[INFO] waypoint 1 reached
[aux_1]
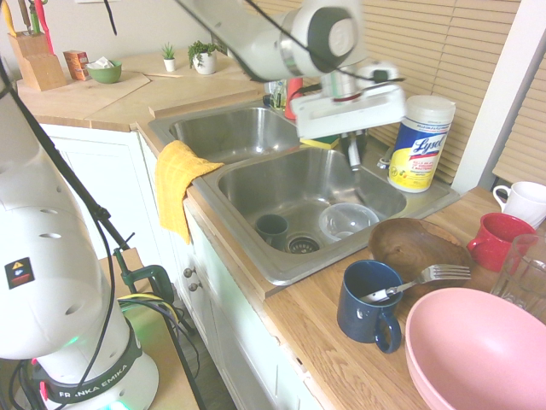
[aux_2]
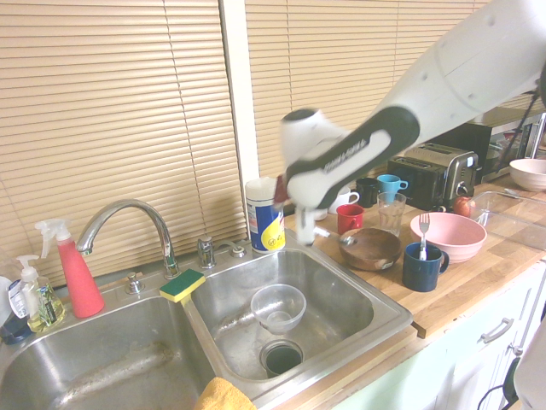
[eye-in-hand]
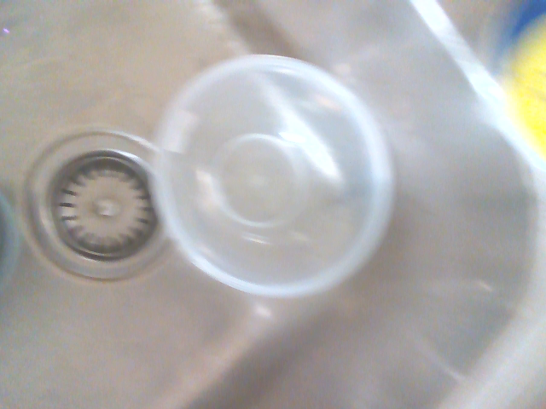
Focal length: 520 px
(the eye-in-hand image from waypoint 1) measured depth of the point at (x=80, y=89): 0.418 m
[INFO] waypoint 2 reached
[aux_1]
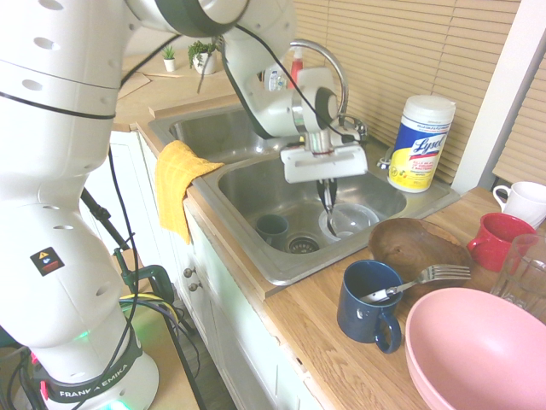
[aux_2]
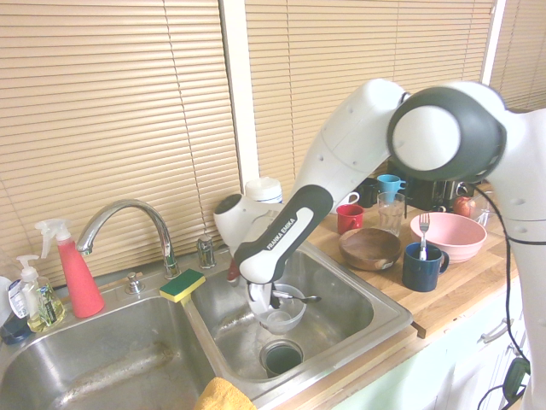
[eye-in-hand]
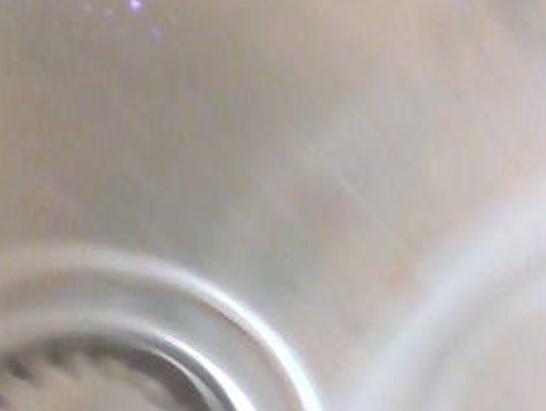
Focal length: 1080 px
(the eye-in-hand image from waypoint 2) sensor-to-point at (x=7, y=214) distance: 0.251 m
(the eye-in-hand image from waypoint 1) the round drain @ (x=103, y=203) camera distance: 0.421 m
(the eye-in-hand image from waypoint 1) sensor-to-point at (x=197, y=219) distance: 0.413 m
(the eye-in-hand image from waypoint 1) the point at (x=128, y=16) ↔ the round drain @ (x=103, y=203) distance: 0.156 m
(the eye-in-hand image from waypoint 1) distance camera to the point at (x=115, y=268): 0.418 m
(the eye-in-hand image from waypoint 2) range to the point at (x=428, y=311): 0.249 m
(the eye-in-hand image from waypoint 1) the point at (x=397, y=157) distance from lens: 0.412 m
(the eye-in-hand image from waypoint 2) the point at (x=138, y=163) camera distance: 0.253 m
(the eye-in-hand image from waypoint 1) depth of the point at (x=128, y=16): 0.429 m
